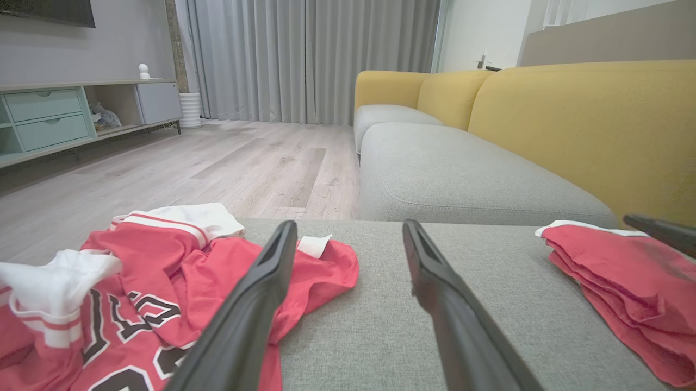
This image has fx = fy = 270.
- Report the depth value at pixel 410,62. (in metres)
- Approximately 3.250 metres.
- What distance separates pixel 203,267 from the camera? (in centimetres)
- Close to 25.0 centimetres.
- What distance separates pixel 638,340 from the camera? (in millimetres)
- Looks like 194 millimetres.
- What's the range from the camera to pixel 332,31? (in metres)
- 3.119 metres, roughly.
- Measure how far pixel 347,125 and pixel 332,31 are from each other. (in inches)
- 43.0 inches or so.
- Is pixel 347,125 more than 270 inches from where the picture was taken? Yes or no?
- No
